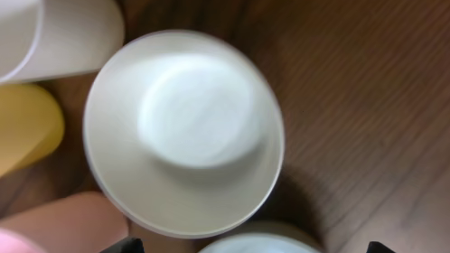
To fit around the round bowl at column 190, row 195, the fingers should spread one hundred sixteen millimetres.
